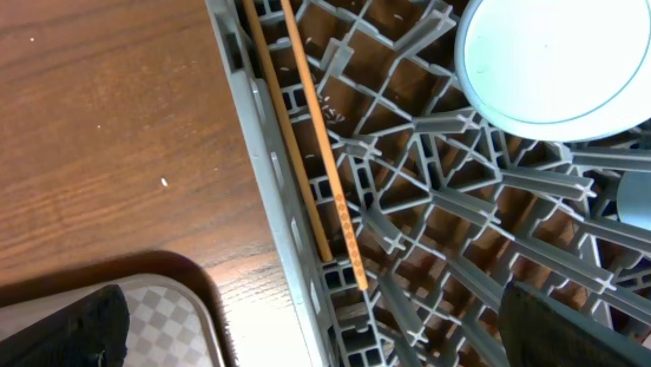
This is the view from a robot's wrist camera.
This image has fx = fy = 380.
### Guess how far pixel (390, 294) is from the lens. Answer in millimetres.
Depth: 261 mm.

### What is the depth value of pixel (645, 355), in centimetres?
About 6.4 cm.

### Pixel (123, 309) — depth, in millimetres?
About 93 mm from the camera.

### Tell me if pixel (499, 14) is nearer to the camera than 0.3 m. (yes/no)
yes

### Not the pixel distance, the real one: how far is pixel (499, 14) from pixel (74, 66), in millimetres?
roughly 284 mm

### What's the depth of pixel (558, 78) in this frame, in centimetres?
About 19.6 cm.

